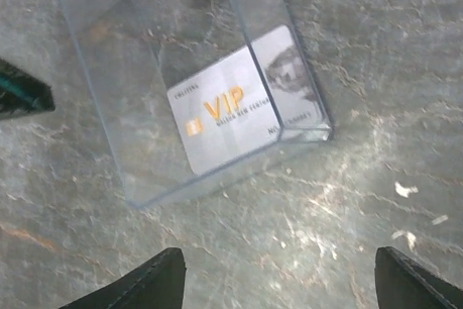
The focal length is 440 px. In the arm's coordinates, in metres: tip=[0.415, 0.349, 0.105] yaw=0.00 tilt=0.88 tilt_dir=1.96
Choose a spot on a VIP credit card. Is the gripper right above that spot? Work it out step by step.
VIP credit card: pixel (221, 105)
Where the gripper would land: (354, 222)
Offset right in the picture ~ -0.080 m
Offset up in the picture ~ 0.065 m
Picture right, in the arm's axes = (cos(yaw), sin(yaw)) = (cos(0.00), sin(0.00)) = (1.000, 0.000)
Picture up, in the arm's axes = (-sin(yaw), cos(yaw)) = (0.000, 1.000)
Move = offset right * picture right + offset up * picture up = -0.080 * (1.000, 0.000) + 0.065 * (0.000, 1.000) = (-0.080, 0.065) m
Goal = tip + move = (0.415, 0.349) + (-0.080, 0.065) = (0.335, 0.414) m
Distance to move = sqrt((-0.080)**2 + 0.065**2) = 0.103 m
Lined up (within 0.02 m)? 0.103 >= 0.02, so no
